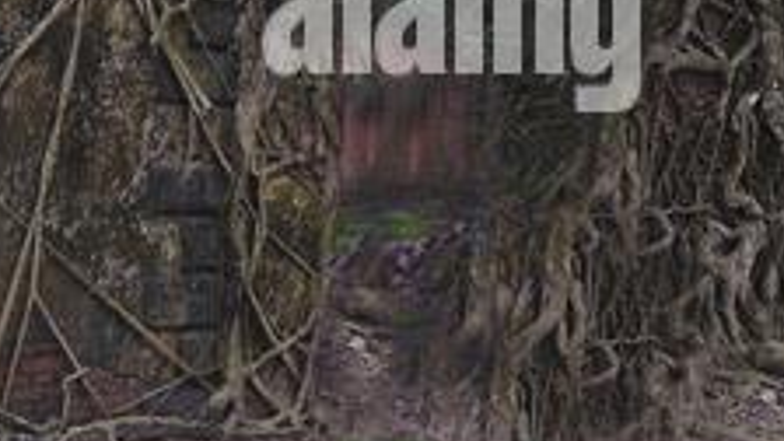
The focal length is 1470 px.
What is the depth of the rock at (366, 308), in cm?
591.0
